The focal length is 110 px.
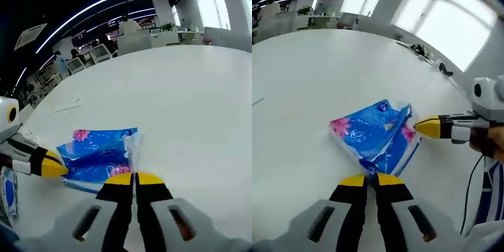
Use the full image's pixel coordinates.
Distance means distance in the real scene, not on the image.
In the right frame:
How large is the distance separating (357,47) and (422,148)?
1.411 feet

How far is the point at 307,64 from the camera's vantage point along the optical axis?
194mm

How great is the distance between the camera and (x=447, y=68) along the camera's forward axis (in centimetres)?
139.8

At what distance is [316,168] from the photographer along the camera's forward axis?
10.7cm

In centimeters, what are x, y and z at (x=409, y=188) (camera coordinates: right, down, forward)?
(4.6, 9.1, 13.8)

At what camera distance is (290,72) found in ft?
0.531

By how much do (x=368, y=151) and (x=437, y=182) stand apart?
14.8cm

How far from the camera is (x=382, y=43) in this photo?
1.766ft

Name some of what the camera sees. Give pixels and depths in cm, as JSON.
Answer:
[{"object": "worktop", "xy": [294, 78], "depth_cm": 16.0}, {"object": "blue packet", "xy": [376, 135], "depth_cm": 13.8}]

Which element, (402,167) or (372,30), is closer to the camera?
(402,167)

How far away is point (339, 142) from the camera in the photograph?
0.422 ft

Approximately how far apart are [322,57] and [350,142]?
0.262 meters

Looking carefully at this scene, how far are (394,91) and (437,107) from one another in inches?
6.57

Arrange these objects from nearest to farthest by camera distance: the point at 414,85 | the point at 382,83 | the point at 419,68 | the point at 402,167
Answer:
the point at 402,167
the point at 382,83
the point at 414,85
the point at 419,68

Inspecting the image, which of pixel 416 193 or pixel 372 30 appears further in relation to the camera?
pixel 372 30

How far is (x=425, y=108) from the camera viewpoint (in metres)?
0.275

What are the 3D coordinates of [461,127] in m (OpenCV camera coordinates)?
(0.128, 0.002, 0.135)

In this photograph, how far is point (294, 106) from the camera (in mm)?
134
